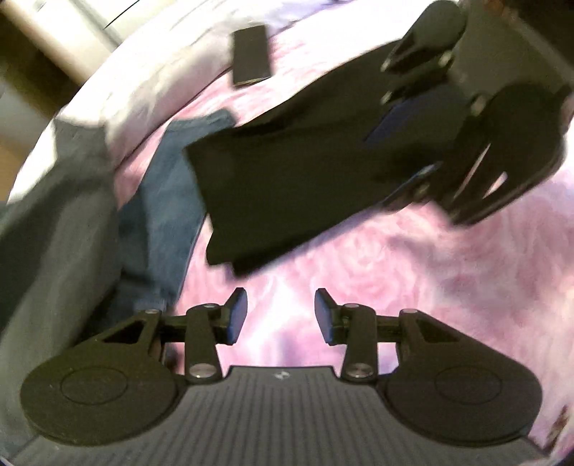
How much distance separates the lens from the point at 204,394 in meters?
0.054

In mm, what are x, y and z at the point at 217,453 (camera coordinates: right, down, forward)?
(-12, 41, 37)

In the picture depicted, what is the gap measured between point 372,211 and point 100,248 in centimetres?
28.1

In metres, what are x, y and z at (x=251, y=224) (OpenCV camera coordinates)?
(-0.033, -0.010, 0.273)

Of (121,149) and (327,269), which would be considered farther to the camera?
(121,149)

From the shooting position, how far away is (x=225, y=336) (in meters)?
0.093

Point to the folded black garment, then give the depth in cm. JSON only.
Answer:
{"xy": [287, 179], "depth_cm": 27.8}

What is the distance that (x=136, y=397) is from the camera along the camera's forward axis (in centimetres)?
4.7

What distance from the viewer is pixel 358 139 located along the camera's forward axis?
0.265m

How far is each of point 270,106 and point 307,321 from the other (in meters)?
0.293

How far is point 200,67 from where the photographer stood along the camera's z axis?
1.364 feet

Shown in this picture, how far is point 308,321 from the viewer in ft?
0.718

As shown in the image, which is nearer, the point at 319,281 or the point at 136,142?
the point at 319,281

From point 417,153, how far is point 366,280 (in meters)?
0.137

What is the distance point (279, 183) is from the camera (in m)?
0.280

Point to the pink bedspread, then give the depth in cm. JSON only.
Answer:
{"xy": [413, 272], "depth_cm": 20.1}

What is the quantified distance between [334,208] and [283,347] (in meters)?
0.134

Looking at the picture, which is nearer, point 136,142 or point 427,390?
point 427,390

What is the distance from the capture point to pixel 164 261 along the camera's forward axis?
0.302m
